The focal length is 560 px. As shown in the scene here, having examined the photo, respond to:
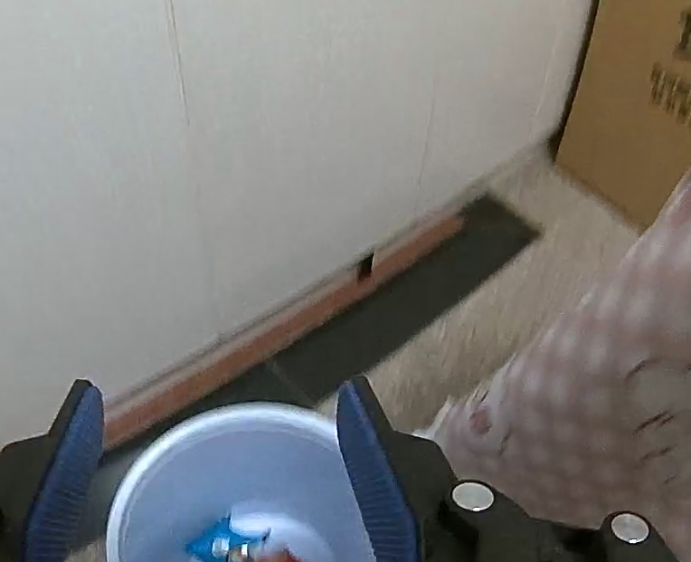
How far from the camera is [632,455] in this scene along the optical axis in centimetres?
22.9

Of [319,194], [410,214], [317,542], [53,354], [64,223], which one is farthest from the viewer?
[410,214]

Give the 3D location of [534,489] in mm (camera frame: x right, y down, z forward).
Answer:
(121, 126, 314)

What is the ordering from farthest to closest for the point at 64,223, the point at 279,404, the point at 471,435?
1. the point at 279,404
2. the point at 64,223
3. the point at 471,435

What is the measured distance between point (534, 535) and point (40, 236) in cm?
48.2

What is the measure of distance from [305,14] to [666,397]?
461 millimetres

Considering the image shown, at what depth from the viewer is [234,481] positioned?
56.9cm

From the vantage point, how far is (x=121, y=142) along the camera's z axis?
0.447 m

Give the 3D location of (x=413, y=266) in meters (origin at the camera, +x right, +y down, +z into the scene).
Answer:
(0.121, -0.025, 0.982)

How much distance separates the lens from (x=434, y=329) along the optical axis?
0.896 m

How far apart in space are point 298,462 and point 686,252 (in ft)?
1.442

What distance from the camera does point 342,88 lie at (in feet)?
1.981

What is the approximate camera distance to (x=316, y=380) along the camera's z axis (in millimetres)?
819

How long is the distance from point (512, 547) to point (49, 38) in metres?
0.418

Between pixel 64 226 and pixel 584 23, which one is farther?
pixel 584 23

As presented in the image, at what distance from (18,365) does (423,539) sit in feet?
1.869

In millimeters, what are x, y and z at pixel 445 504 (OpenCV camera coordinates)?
(17, 35, 83)

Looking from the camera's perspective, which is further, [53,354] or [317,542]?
[317,542]

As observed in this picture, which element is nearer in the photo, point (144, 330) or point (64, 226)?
point (64, 226)

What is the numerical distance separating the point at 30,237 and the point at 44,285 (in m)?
0.064

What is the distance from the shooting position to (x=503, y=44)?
0.793 metres

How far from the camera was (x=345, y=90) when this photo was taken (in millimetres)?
611

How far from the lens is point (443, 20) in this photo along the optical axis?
655 mm
